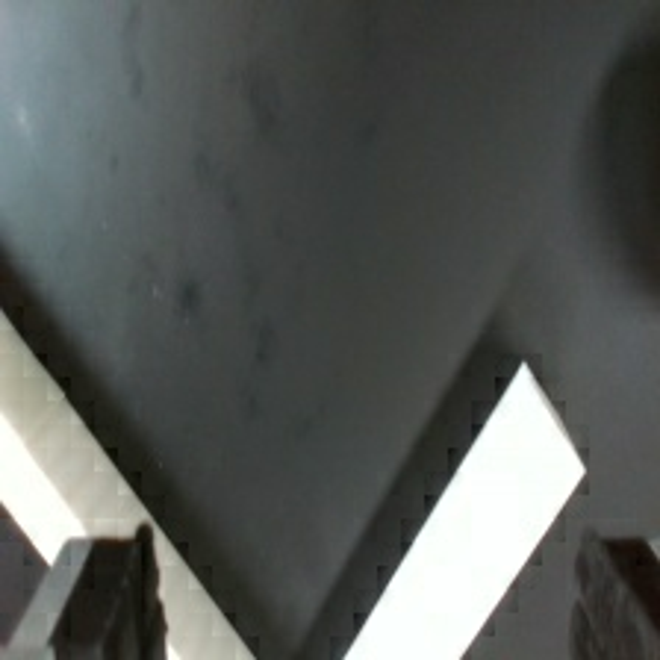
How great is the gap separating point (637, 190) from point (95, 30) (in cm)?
22.2

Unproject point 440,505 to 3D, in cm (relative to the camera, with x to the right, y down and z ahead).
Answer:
(4.8, 4.6, 21.0)

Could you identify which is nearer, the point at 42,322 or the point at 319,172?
the point at 319,172

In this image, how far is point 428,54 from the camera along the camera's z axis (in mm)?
183

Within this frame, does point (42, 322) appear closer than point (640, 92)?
No

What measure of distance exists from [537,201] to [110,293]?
0.614ft

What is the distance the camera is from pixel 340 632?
23.1 centimetres

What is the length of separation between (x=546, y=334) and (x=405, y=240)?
6.3 centimetres

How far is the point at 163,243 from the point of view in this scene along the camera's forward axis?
207 millimetres

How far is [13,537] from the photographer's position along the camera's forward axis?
0.24 meters

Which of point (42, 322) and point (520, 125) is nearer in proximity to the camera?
point (520, 125)

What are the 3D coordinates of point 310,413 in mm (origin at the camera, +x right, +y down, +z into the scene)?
(-11, 23, 213)

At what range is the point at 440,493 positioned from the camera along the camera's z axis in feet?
0.70

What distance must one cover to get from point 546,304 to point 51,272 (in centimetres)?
22.0

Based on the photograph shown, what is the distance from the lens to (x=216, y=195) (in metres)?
0.20

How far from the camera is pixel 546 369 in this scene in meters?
0.20

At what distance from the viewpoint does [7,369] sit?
0.21 m

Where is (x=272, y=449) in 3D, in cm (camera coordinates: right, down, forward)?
(-2.9, 3.3, 21.9)

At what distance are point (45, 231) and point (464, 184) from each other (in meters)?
0.19

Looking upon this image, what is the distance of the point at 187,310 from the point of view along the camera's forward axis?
21.2 centimetres

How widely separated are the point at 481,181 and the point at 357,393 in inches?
2.88
